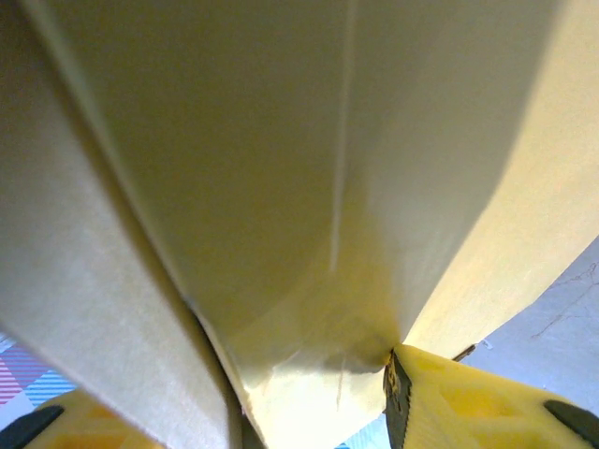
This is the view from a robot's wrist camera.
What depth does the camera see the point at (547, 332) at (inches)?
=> 7.1 inches
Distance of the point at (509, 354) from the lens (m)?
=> 0.208 metres
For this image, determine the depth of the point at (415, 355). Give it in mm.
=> 82 millimetres
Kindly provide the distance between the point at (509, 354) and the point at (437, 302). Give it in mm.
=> 145 millimetres
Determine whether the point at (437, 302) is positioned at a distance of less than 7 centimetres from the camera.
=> no
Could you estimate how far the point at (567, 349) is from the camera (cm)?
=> 17.7 centimetres
